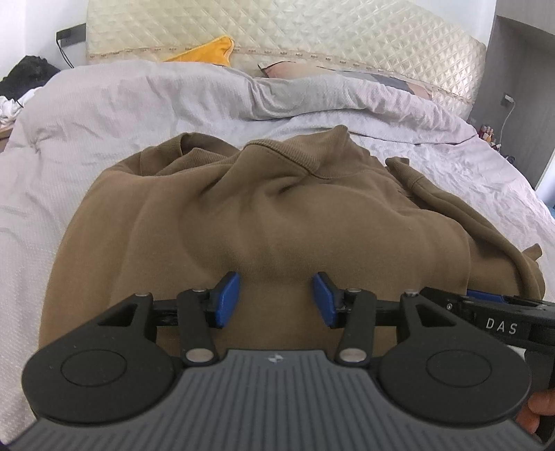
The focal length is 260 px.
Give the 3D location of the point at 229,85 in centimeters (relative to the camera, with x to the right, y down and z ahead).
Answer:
(-12.0, -32.6, 57.4)

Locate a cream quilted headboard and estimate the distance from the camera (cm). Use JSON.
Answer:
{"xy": [277, 27], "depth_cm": 75.0}

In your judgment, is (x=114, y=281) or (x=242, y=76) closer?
(x=114, y=281)

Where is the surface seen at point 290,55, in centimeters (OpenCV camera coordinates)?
(4.6, -59.9, 82.1)

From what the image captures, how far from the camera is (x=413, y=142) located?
0.698 meters

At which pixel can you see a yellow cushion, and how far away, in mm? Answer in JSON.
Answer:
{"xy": [211, 52], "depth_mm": 704}

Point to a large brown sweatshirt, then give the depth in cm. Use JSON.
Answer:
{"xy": [263, 215], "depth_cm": 20.2}

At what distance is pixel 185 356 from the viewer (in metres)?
0.060

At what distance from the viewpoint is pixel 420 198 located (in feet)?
1.121

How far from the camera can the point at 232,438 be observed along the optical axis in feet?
0.116

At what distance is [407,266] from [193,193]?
7.05 inches

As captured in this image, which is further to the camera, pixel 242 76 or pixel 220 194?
pixel 242 76

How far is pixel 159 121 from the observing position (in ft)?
1.764

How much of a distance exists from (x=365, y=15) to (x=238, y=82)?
25.48 inches

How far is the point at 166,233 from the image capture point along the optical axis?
0.577 ft

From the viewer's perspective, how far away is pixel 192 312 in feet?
0.280

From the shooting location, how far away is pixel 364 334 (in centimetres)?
7.1

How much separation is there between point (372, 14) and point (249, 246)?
3.504 feet

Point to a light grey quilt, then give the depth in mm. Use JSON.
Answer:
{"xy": [104, 114], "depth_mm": 488}

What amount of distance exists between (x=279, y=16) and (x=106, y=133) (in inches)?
27.77

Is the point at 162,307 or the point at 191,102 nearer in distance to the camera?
the point at 162,307
